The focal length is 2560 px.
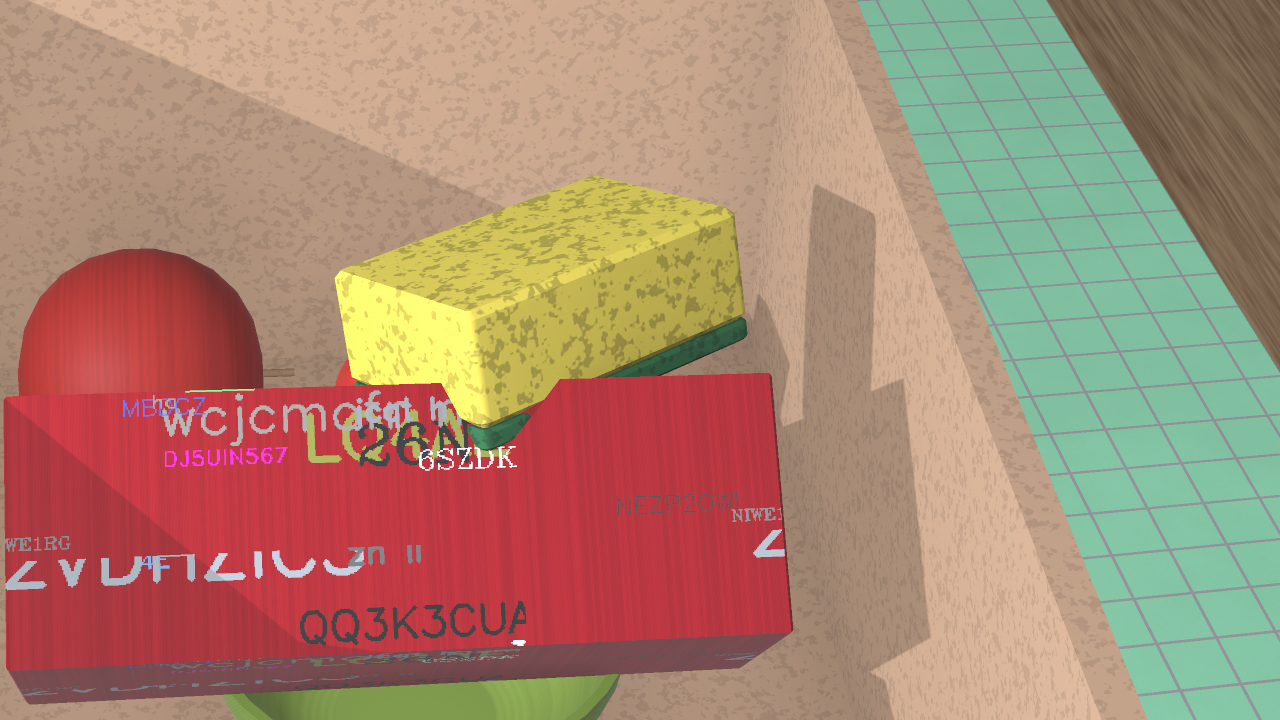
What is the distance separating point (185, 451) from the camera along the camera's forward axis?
25.66 inches

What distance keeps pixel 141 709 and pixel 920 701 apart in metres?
0.234

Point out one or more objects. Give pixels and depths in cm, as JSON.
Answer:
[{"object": "box", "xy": [387, 537], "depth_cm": 65.4}]

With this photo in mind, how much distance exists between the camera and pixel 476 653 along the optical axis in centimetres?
66.1

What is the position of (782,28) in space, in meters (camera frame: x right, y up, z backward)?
(0.047, 0.109, -0.841)

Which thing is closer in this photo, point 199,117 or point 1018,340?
point 199,117

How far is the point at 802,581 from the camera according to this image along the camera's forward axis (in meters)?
0.831

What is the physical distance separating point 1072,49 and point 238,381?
46.0 centimetres

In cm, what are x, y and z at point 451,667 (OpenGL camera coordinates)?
(-5.0, -8.2, -68.5)

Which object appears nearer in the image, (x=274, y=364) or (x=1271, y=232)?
(x=274, y=364)

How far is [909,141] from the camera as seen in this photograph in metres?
0.734

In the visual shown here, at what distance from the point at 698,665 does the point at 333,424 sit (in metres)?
0.132

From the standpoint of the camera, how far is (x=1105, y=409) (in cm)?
91.6

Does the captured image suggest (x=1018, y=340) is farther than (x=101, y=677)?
Yes

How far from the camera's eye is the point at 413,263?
27.15 inches

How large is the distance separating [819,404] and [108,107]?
247 millimetres

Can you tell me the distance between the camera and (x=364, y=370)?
695 mm

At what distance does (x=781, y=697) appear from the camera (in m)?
0.790
